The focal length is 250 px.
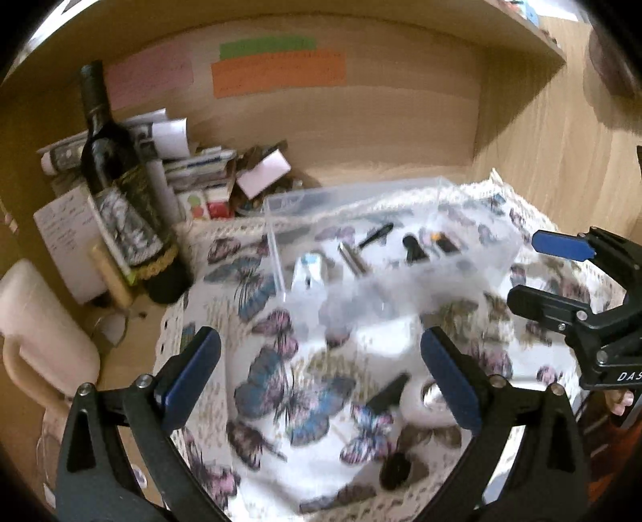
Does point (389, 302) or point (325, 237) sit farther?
point (325, 237)

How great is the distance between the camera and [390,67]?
31.6 centimetres

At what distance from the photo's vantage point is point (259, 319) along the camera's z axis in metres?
0.23

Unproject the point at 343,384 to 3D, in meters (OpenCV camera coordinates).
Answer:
(0.018, 0.101, 0.183)

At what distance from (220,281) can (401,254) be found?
0.23 m

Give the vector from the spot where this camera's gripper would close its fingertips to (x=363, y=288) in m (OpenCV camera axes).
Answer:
(0.031, -0.014, 0.047)

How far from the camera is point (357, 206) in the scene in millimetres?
364

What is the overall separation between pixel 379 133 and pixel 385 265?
10.21 inches

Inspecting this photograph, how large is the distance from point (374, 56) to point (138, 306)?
0.52 metres

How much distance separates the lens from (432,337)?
0.322 feet

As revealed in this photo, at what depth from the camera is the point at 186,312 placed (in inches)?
9.46

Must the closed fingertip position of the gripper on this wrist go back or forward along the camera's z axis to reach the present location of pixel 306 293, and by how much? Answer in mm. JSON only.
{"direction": "forward", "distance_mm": 35}

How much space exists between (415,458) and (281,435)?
0.334 feet

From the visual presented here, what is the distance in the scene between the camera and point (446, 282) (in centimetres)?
20.8

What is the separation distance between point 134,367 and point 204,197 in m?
0.22

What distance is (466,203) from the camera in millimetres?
280

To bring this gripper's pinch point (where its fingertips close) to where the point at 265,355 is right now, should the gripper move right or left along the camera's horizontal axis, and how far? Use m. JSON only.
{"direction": "left", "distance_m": 0.049}

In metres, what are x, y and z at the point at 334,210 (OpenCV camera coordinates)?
(0.018, -0.070, 0.347)

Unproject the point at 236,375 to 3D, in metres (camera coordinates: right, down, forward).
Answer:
(-0.073, 0.099, 0.186)

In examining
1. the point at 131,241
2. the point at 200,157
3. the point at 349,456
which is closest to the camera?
the point at 349,456

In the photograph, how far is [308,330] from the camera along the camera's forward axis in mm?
201

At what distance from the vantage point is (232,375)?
0.18 metres

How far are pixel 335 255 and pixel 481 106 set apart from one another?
472 mm

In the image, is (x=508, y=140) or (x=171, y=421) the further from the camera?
(x=508, y=140)

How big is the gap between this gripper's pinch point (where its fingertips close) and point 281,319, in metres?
0.11

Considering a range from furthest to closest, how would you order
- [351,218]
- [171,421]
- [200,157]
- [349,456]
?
[351,218], [200,157], [349,456], [171,421]

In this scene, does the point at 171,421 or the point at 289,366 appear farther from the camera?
the point at 289,366
